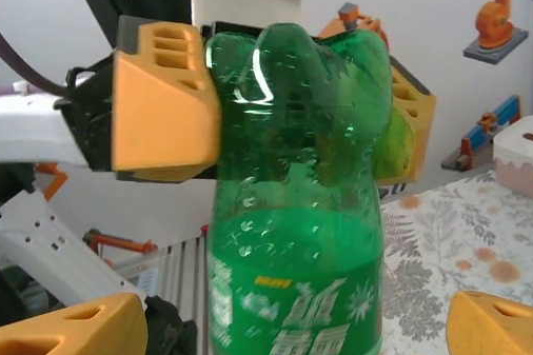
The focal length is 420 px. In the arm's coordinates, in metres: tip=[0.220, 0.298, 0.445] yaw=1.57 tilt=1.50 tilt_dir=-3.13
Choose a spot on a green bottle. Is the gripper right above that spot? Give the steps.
Green bottle: at (295, 259)
Spot straight below the gripper: below the picture
Gap right in the picture ≈ -0.002 m
Gap up in the picture ≈ 0.023 m
Picture right, in the arm's axes = (cos(yaw), sin(yaw)) = (cos(1.57), sin(1.57)) = (0.001, 1.000)
Picture up, in the arm's axes = (-sin(yaw), cos(yaw)) = (-1.000, 0.001)
Move = gap right · picture right + gap up · picture up = -0.002 · (0.001, 1.000) + 0.023 · (-1.000, 0.001) = (-0.023, -0.002) m
Target = tip + move = (0.220, 0.298) + (-0.023, -0.002) = (0.197, 0.296) m
Length of the move = √((-0.023)² + (-0.002)²) = 0.023 m
Lined up (within 0.02 m)? 0.023 ≥ 0.02, so no
